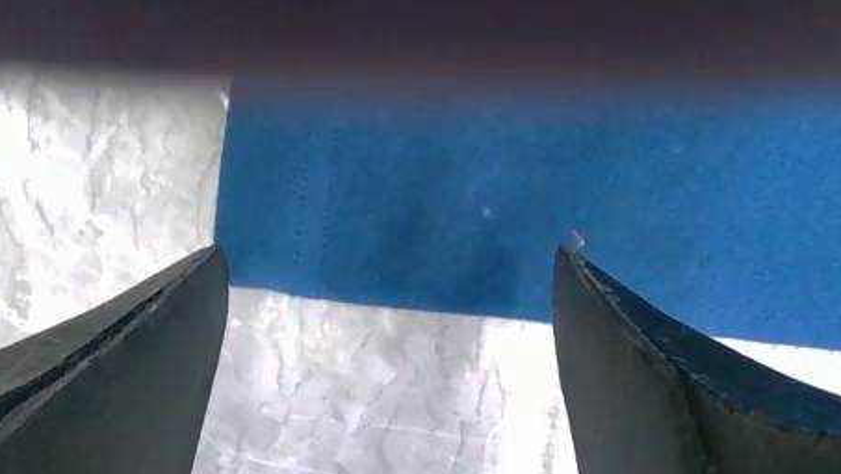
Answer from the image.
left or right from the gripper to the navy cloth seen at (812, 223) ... Right
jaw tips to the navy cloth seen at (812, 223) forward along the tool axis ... 2.8 cm
